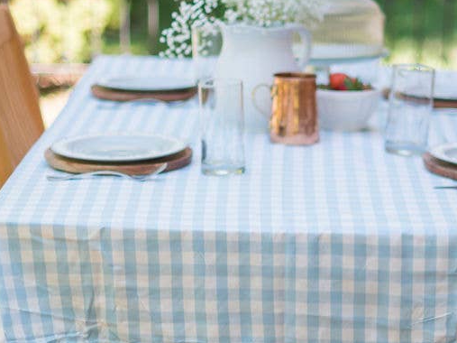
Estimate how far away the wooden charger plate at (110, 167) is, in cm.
279.1
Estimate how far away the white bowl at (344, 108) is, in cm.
321.1
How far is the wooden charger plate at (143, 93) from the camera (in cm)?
348.8
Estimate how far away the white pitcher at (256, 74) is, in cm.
316.0
